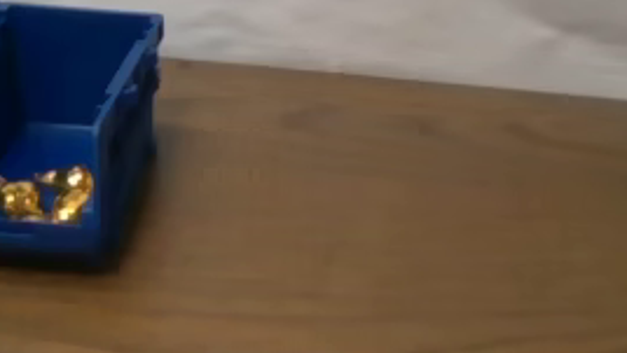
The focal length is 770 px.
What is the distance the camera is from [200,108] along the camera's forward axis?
55.2cm

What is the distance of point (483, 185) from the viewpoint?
491mm

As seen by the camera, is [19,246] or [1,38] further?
[1,38]

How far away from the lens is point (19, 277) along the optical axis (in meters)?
0.376

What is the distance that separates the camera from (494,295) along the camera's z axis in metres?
0.394

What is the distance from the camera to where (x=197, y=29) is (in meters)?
0.556

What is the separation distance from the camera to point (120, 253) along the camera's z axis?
39.9 cm

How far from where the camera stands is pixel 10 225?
36.4 cm

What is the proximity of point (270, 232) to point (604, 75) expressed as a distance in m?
0.311

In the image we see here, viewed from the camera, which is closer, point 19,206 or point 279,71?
point 19,206

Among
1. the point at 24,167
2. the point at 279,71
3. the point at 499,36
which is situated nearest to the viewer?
the point at 24,167

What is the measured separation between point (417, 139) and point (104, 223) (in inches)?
9.75

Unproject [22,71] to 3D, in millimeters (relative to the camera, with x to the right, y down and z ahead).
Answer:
(-179, -65, 479)

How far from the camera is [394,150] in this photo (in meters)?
0.522

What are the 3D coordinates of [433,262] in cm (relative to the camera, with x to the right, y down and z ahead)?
(6.6, 4.7, 41.6)

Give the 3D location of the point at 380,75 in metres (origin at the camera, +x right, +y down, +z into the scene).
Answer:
(0.051, -0.077, 0.584)

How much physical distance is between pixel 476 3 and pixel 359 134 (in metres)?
0.124

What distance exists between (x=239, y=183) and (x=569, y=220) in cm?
20.3

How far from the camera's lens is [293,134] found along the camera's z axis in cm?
52.9

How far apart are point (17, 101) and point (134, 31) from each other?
8.9cm

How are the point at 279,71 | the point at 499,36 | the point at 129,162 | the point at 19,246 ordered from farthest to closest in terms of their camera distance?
1. the point at 279,71
2. the point at 499,36
3. the point at 129,162
4. the point at 19,246

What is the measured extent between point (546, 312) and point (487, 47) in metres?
0.237
